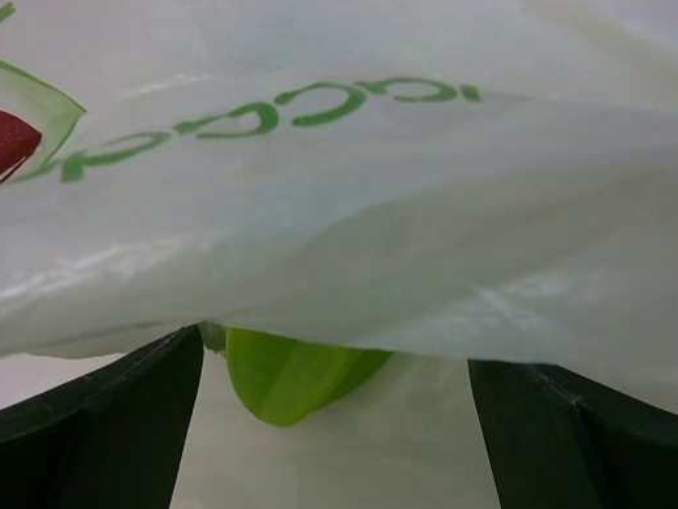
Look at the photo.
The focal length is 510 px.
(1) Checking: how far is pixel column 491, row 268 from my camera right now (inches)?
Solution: 7.8 inches from the camera.
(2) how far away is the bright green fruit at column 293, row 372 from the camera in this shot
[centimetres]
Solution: It's 18.7 centimetres away.
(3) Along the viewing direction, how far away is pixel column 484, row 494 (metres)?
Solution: Depth: 0.164 metres.
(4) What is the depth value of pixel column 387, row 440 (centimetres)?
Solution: It's about 18.8 centimetres away.
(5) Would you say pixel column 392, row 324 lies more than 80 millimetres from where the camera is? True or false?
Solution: True.
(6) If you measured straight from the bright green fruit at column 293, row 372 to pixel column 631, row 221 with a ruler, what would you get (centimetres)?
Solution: It comes to 13.8 centimetres.
